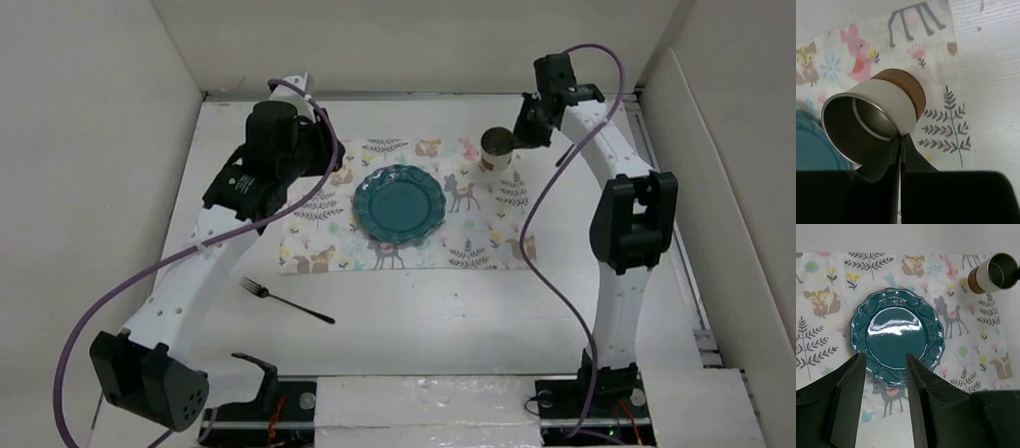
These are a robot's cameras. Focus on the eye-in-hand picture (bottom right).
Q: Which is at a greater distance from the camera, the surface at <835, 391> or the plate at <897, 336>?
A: The plate at <897, 336>
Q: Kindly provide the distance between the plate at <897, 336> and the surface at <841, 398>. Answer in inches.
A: 13.9 in
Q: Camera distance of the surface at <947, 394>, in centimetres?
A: 7.7 cm
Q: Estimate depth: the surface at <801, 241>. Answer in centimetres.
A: 40.0 cm
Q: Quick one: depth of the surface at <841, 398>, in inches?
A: 3.2 in
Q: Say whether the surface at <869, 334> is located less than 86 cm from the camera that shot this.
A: Yes
